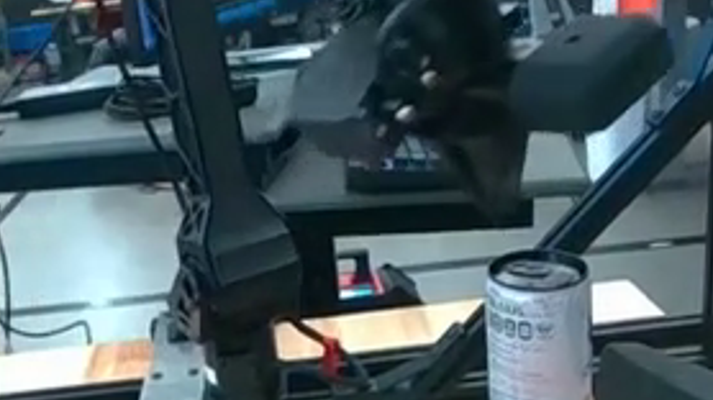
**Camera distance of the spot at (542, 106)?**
35 cm.

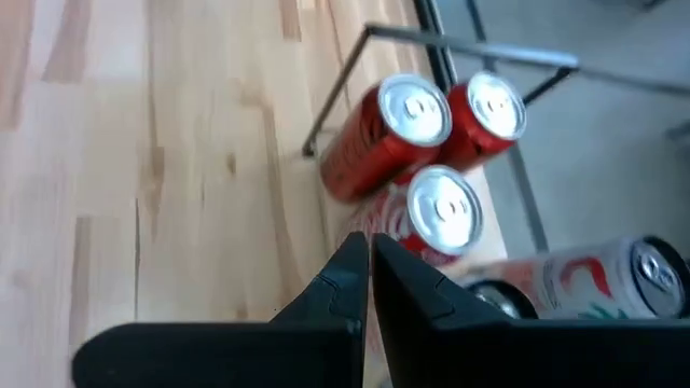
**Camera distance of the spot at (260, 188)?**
35 cm.

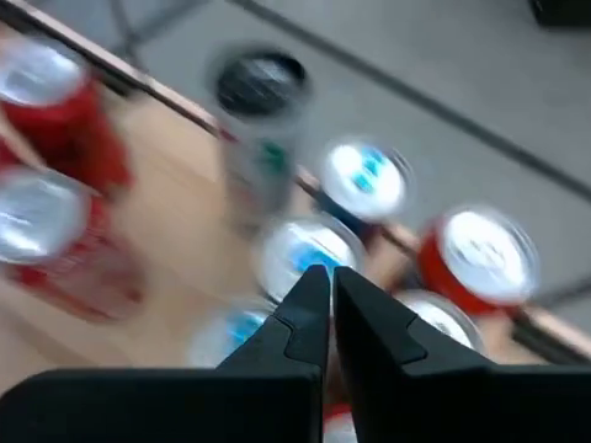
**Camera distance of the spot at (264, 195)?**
27 cm.

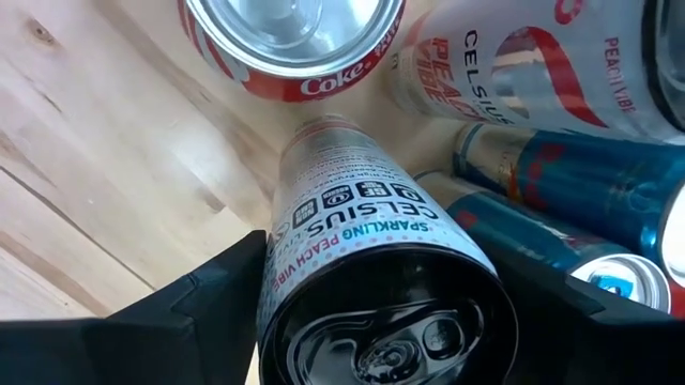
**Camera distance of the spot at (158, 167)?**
25 cm.

